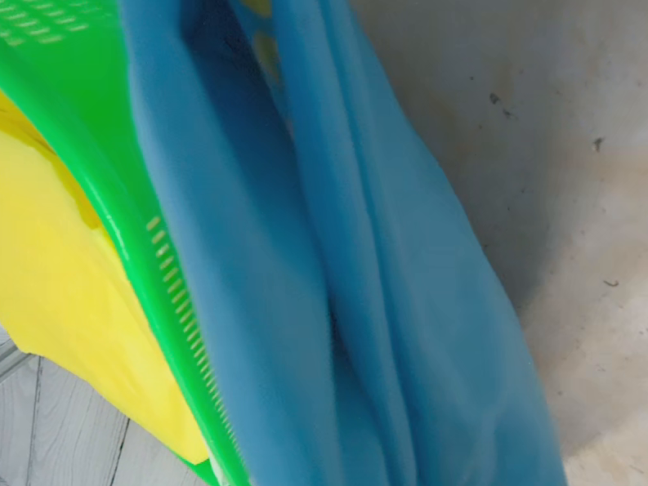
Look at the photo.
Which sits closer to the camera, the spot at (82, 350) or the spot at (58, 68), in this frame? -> spot at (58, 68)
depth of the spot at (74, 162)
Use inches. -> 7.5
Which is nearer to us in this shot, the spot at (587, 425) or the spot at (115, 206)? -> spot at (115, 206)
